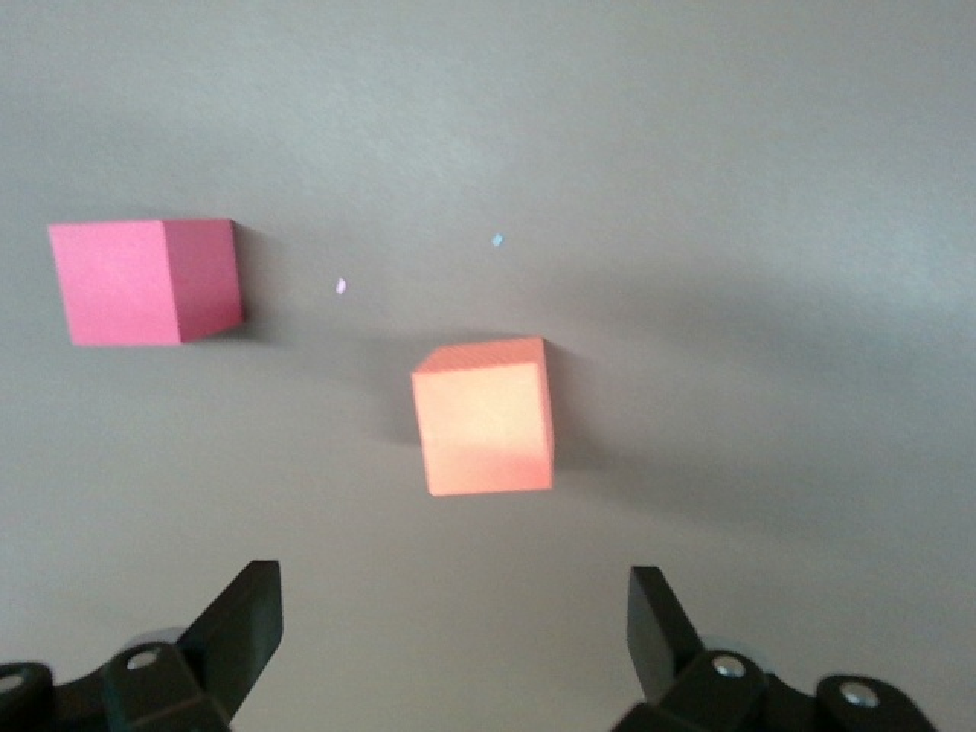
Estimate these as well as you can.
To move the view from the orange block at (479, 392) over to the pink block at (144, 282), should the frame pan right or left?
left
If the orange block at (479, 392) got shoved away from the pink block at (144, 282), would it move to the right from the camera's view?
yes
